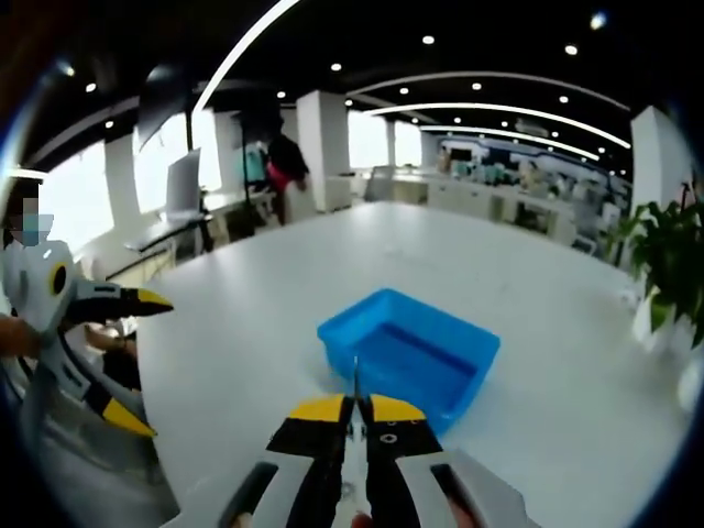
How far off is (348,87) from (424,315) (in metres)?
4.186

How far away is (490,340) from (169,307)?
358 millimetres

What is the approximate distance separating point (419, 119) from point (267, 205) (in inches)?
183.61

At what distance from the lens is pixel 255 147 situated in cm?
149.1

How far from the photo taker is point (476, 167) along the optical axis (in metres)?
3.806

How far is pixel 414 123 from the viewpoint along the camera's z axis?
463.6 centimetres

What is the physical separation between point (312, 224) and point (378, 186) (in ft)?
4.317

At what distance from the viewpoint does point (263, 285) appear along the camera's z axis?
44.2 cm

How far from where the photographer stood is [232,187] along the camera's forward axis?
3373 millimetres

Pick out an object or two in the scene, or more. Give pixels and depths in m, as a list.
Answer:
- blue container (410, 351): 0.278 m

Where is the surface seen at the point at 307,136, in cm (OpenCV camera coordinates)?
(-76.9, -229.4, 319.3)

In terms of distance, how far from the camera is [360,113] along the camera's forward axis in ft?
12.719

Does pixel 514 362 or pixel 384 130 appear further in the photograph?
pixel 384 130

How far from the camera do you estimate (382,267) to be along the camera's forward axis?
0.494m

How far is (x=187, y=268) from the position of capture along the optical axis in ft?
1.776

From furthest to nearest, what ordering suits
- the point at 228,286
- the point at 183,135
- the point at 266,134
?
the point at 183,135, the point at 266,134, the point at 228,286

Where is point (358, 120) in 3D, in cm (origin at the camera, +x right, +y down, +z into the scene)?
(6.0, -321.0, 391.4)

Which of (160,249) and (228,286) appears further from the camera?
(160,249)
